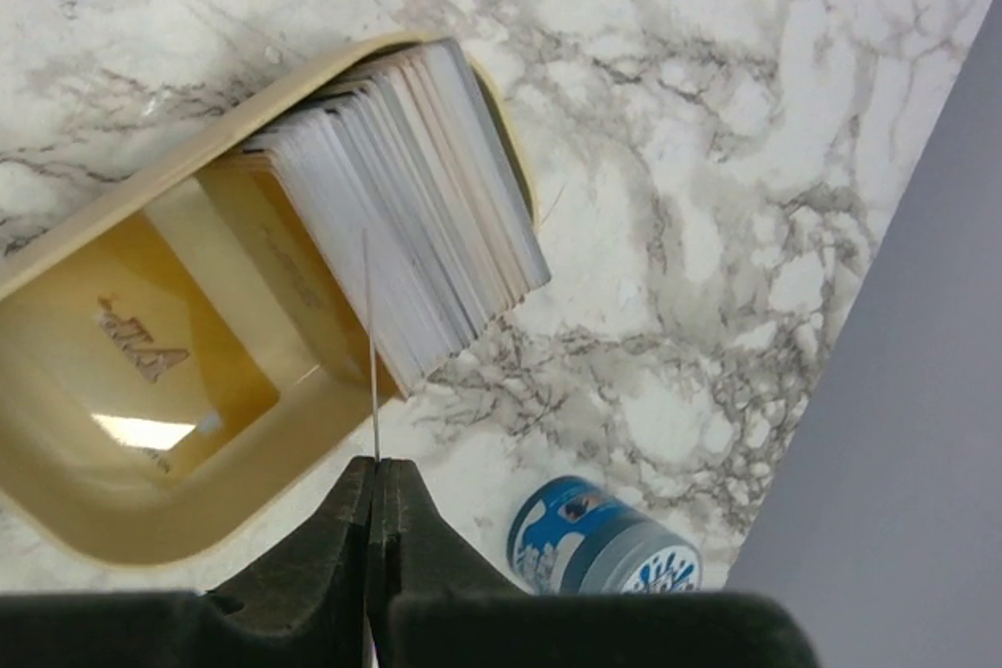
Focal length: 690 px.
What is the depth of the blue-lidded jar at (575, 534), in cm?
33.2
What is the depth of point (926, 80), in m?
0.419
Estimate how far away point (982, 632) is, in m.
0.397
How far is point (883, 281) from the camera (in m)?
0.469
